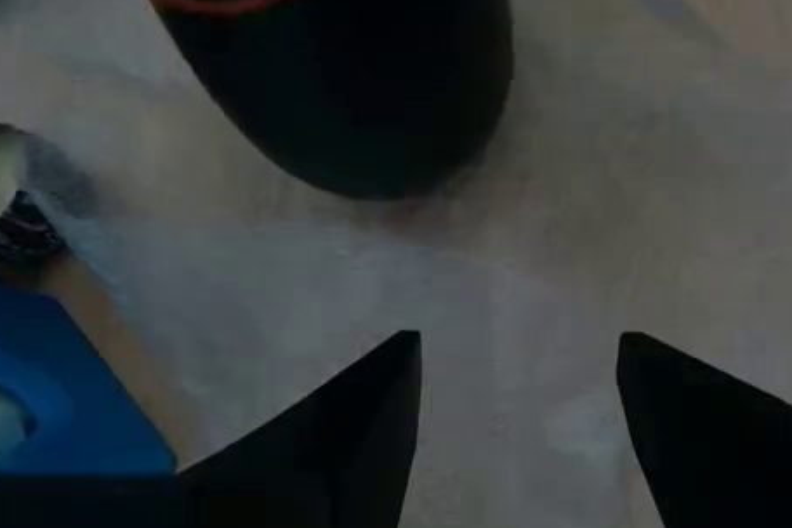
How far up or down in the gripper frame must the TCP shift to be aligned with the mug seen at x=339, y=61? up 2.1 in
gripper to the mug seen at x=339, y=61: go left or go right? left
Along the tool's pointing axis, how far past the tip is the mug seen at x=339, y=61? approx. 2.5 in
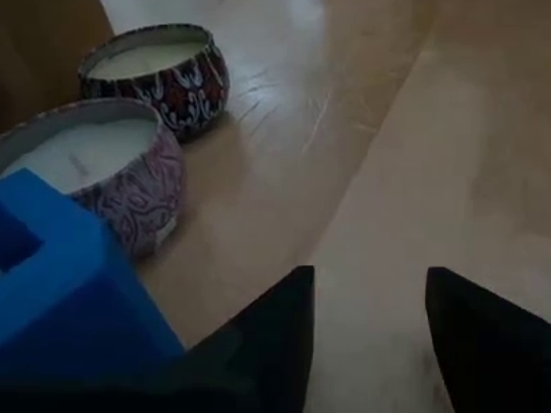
gripper to the blue block seen at x=23, y=287: go left or go right? left
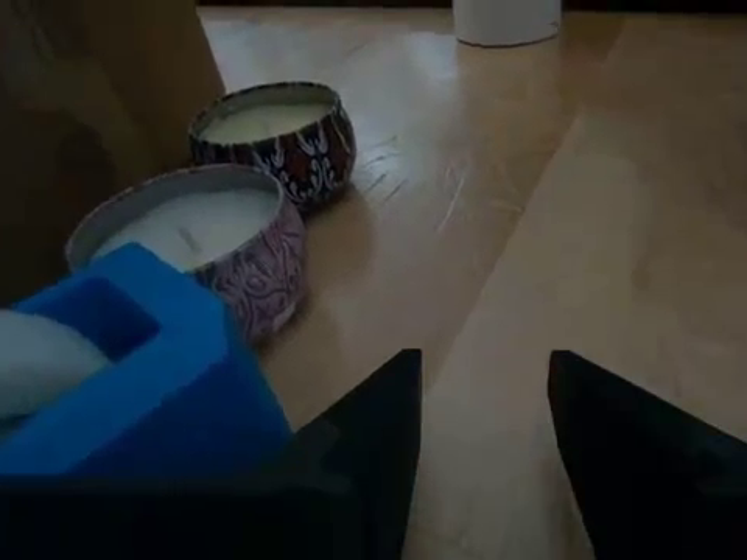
gripper to the blue block seen at x=123, y=391: go left or go right? left
